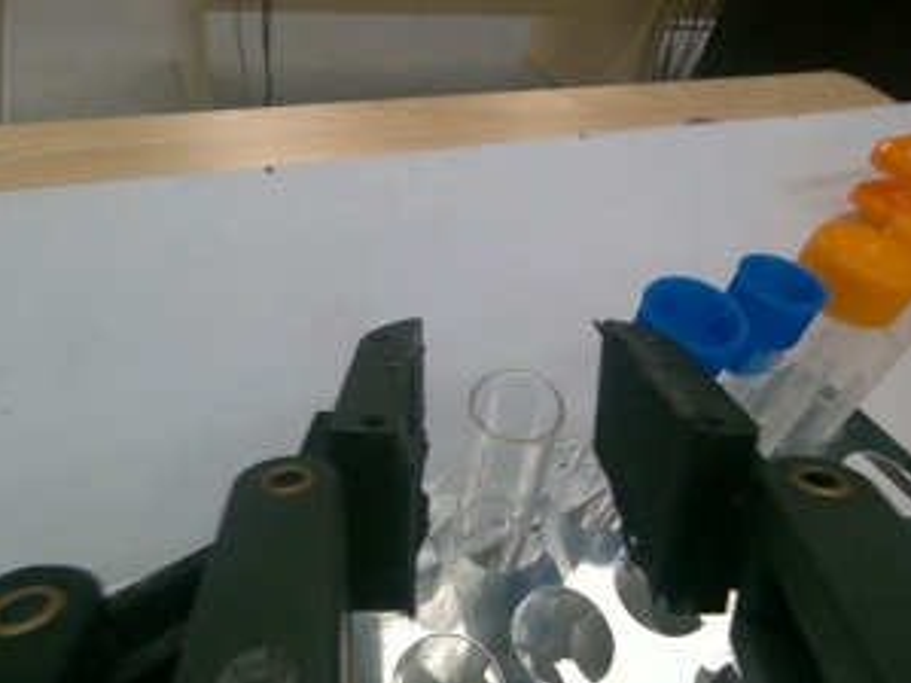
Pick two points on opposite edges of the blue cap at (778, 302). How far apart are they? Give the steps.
Physical size ≈ 1.7 cm
Edge pixels: (775, 258), (783, 349)
Size in pixels = √((783 − 775)² + (349 − 258)²) = 91 px
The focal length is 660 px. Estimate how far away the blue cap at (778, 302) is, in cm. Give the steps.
Depth = focal length × physical size ÷ size in pixels = 660 × 1.7 ÷ 91 = 12.3 cm
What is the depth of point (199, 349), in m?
0.25
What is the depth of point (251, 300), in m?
0.27
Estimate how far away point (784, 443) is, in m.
0.14
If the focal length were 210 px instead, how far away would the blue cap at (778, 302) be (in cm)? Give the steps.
Depth = focal length × physical size ÷ size in pixels = 210 × 1.7 ÷ 91 = 3.9 cm
